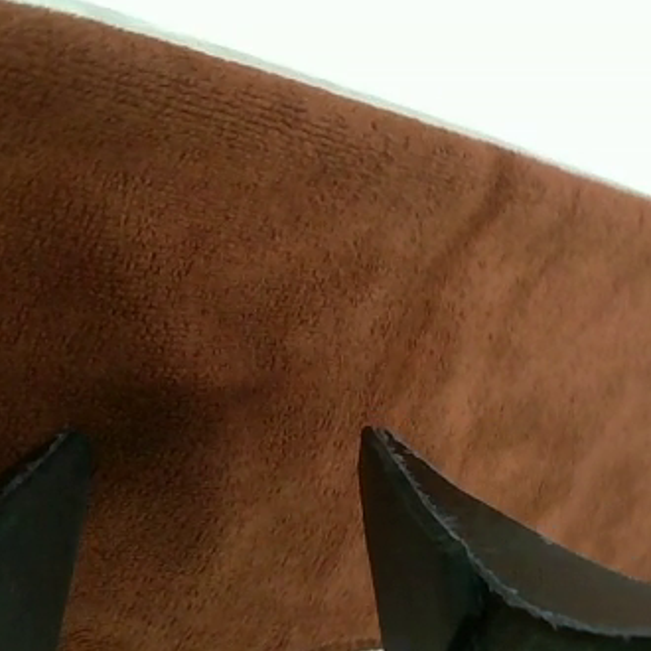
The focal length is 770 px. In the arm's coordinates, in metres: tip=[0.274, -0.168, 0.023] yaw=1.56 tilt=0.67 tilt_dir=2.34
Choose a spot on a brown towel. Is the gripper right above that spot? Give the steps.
Brown towel: at (214, 208)
Spot straight below the gripper: (199, 417)
Offset right in the picture ≈ 0.004 m
Offset up in the picture ≈ 0.043 m
Picture right, in the arm's axes = (cos(yaw), sin(yaw)) = (cos(1.56), sin(1.56)) = (0.011, 1.000)
Picture up, in the arm's axes = (-sin(yaw), cos(yaw)) = (-1.000, 0.011)
Move = offset right * picture right + offset up * picture up = 0.004 * (0.011, 1.000) + 0.043 * (-1.000, 0.011) = (-0.043, 0.004) m
New position = tip + move = (0.274, -0.168) + (-0.043, 0.004) = (0.231, -0.164) m
Length of the move = sqrt((-0.043)^2 + 0.004^2) = 0.043 m
Lined up (within 0.02 m)? 0.043 >= 0.02, so no
